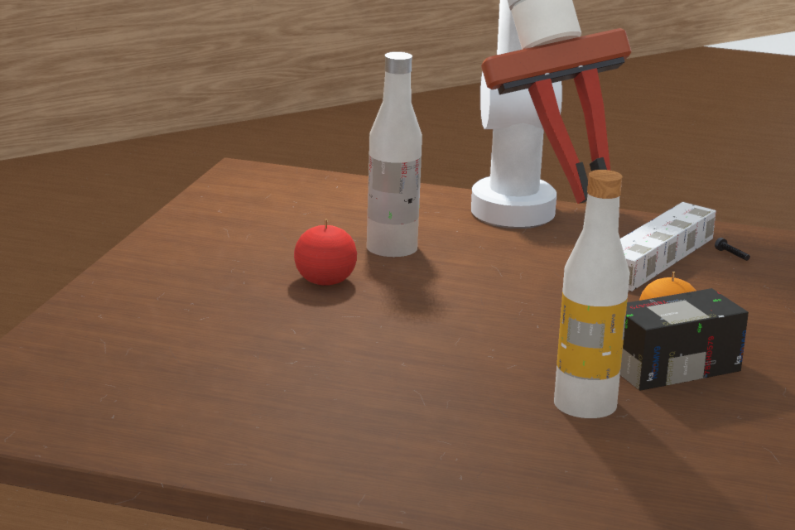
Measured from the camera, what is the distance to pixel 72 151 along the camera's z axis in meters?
4.817

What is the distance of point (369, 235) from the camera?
1.863m

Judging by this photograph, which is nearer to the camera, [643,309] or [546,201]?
[643,309]

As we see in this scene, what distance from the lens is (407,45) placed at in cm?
541.3

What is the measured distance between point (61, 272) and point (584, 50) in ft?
8.764

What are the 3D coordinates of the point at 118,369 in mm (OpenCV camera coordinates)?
(-273, 102, 1567)

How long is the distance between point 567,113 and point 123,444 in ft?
13.265

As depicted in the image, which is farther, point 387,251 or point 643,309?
point 387,251

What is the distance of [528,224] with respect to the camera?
6.390ft

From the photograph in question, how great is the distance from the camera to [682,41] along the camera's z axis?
20.138ft

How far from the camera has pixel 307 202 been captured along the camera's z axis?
2.011 metres

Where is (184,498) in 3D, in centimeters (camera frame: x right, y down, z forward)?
(-18.2, 19.9, 136.8)

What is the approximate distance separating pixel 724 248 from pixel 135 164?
3075 mm

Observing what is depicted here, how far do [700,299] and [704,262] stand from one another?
0.274 metres

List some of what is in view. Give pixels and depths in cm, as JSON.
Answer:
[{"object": "box", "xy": [682, 339], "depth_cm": 156.0}]

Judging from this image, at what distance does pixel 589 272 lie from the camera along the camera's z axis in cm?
145.4

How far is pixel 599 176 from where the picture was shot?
1.440 meters

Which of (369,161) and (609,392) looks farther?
(369,161)
